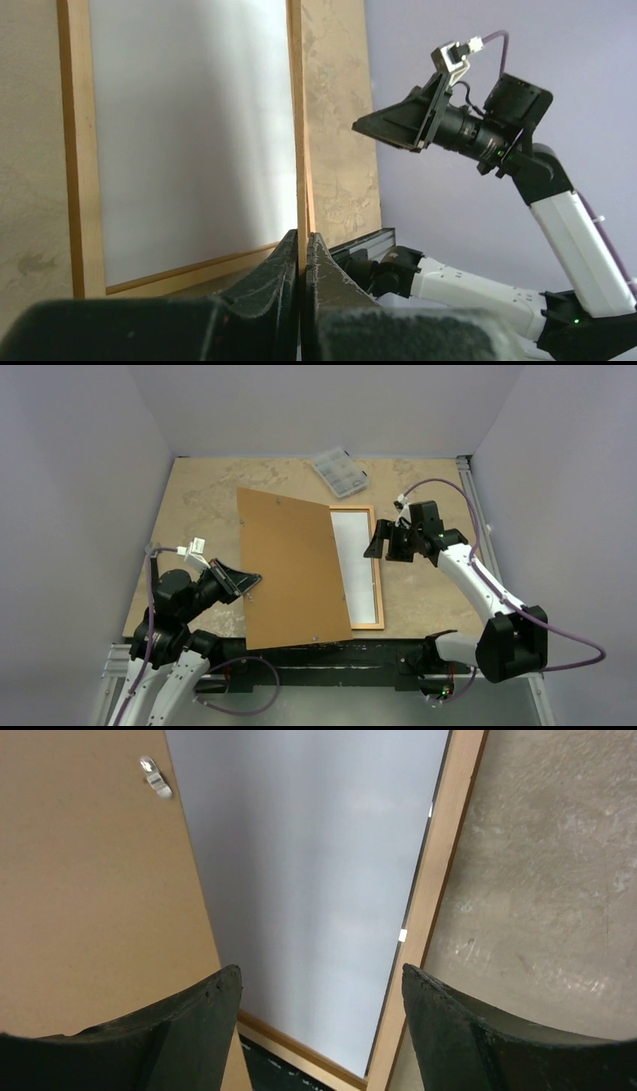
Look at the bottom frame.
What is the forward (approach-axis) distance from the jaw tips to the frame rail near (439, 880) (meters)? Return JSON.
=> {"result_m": 0.079}
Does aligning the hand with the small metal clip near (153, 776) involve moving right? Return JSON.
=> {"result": false}
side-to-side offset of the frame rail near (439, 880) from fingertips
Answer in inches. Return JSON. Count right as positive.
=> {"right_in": 3.0}
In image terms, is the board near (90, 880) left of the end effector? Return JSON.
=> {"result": true}
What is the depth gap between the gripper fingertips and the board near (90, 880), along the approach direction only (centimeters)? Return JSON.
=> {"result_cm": 4.4}
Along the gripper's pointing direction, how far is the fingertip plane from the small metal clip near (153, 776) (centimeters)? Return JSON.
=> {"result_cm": 9.0}
